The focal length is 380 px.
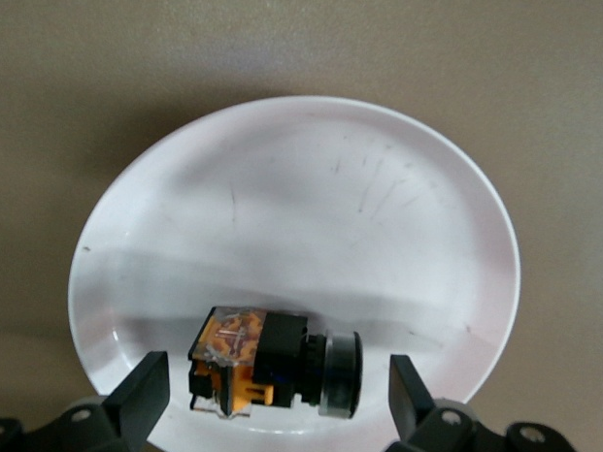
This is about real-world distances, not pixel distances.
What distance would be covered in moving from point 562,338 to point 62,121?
0.254m

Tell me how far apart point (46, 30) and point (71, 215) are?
6.7cm

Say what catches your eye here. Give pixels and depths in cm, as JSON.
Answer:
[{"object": "orange switch", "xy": [271, 362], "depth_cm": 14.5}]

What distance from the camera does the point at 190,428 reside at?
185 millimetres

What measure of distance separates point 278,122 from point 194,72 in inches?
1.39

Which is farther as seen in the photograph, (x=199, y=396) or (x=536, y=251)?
(x=536, y=251)

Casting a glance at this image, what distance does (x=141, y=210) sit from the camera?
14.5cm

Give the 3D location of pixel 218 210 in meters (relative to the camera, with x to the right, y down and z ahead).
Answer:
(-0.033, -0.006, 0.153)

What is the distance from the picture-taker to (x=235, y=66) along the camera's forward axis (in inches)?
5.36

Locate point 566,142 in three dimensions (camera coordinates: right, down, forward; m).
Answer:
(0.113, -0.036, 0.157)

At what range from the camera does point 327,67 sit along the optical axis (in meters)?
0.139

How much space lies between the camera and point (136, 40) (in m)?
0.130

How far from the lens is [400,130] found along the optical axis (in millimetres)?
136

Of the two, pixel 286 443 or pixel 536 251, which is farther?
pixel 286 443

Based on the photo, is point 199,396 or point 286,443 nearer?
point 199,396

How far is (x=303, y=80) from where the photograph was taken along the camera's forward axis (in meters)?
0.140

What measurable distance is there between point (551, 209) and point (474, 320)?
2.43 inches

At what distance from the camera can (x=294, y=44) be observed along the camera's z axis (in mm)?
135
